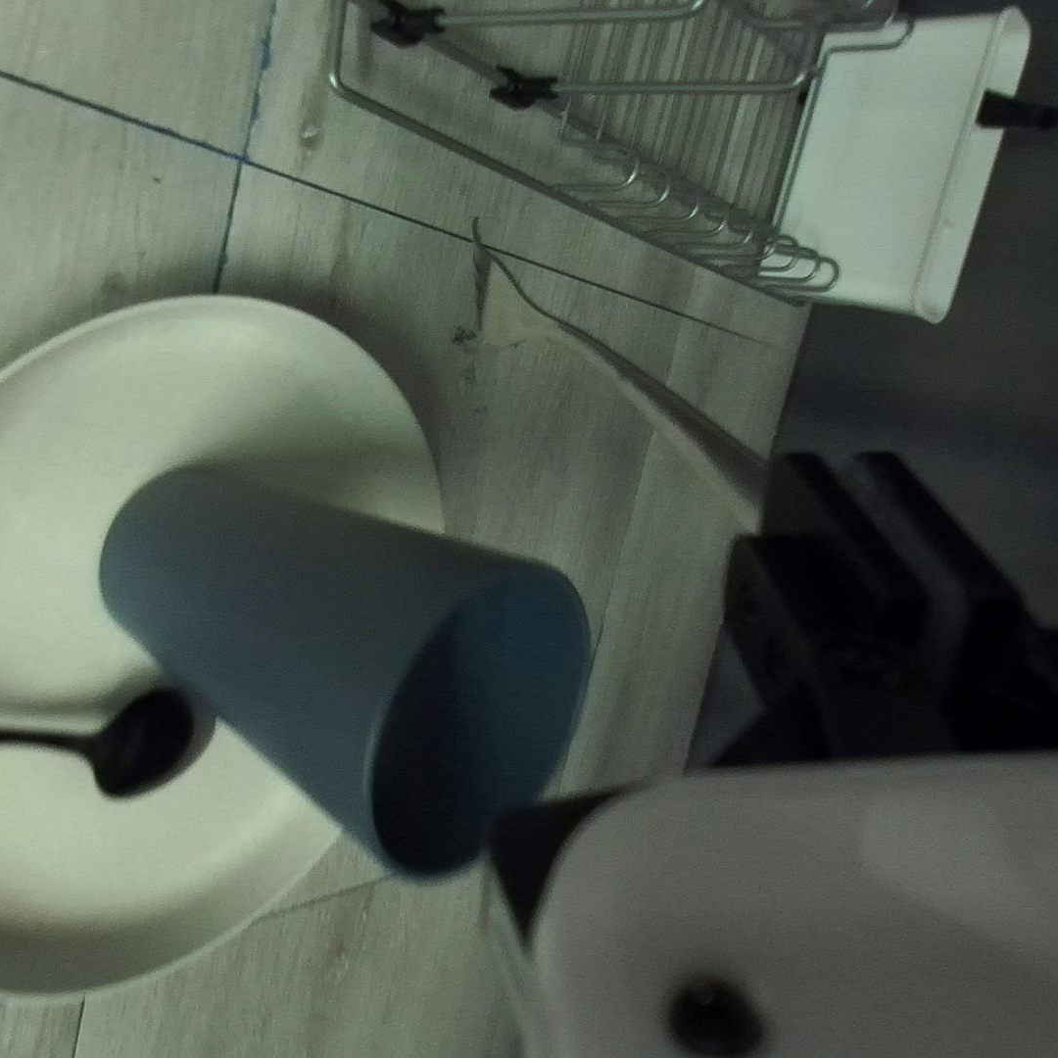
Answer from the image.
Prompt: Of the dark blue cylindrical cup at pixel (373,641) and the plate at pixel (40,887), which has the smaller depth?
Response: the dark blue cylindrical cup

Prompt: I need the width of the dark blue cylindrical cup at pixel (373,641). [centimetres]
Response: 7.6 cm

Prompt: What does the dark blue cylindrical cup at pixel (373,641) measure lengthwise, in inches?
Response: 6.0 in

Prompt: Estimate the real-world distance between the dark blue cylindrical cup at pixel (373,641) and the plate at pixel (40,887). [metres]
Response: 0.191 m

